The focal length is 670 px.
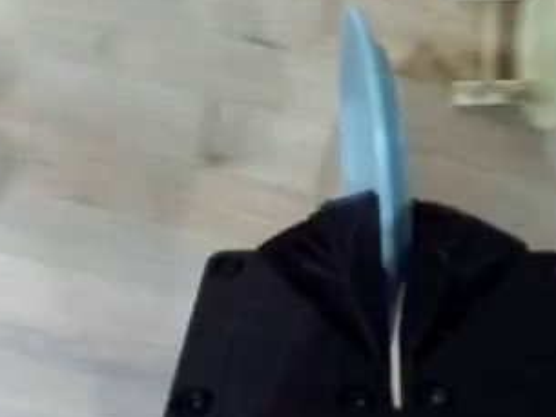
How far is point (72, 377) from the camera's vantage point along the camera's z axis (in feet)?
1.642

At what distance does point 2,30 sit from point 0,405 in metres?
0.259

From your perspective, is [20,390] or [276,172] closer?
[276,172]

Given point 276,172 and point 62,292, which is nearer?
point 276,172

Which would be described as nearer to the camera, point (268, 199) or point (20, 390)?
point (268, 199)

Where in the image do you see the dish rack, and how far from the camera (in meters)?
(498, 35), 0.420 meters

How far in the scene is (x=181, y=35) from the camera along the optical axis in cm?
45.6

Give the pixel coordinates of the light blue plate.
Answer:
(374, 139)

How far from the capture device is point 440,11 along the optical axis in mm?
427

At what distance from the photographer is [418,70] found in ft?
1.426

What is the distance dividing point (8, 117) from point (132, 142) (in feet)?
0.278

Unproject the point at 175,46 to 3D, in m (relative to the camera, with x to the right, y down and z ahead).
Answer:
(-0.067, -0.109, 0.457)

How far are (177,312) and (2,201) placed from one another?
14.1 cm

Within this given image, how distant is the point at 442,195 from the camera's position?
1.457ft

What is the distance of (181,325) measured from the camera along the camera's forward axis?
19.05 inches

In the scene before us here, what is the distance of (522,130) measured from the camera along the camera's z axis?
16.91 inches

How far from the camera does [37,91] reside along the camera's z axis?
47.7 centimetres

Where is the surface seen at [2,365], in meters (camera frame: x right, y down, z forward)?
(-0.187, 0.107, 0.507)

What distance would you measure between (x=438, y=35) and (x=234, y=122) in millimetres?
150
